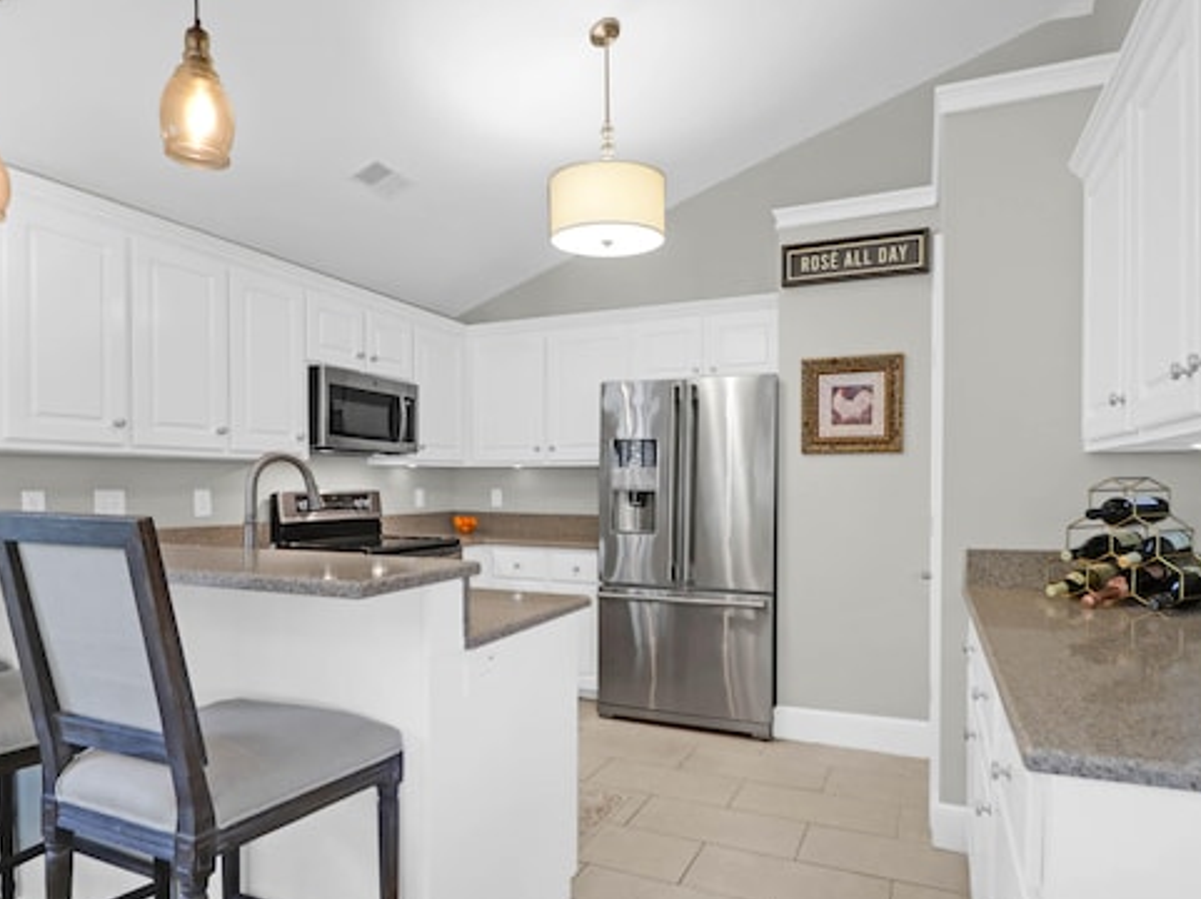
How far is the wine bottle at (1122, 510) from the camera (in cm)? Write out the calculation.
Edges: (1085, 510), (1171, 510)
True size ≈ 24.2 cm
Size in the image = 1171 - 1085 = 86 px
Focal length ≈ 760 px
Depth = focal length × true size / size in the image = 760 × 24.2 / 86 = 213.9 cm
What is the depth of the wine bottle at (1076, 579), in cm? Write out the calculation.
Edges: (1045, 593), (1118, 567)
True size ≈ 21.4 cm
Size in the image = √((1118 - 1045)² + (593 - 567)²) = 77 px
Depth = focal length × true size / size in the image = 760 × 21.4 / 77 = 211.2 cm
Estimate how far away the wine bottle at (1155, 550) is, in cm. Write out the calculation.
Edges: (1116, 559), (1194, 547)
True size ≈ 21.1 cm
Size in the image = √((1194 - 1116)² + (559 - 547)²) = 79 px
Depth = focal length × true size / size in the image = 760 × 21.1 / 79 = 203.0 cm
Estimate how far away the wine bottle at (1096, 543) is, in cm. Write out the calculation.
Edges: (1063, 550), (1141, 539)
True size ≈ 22.4 cm
Size in the image = √((1141 - 1063)² + (550 - 539)²) = 79 px
Depth = focal length × true size / size in the image = 760 × 22.4 / 79 = 215.5 cm
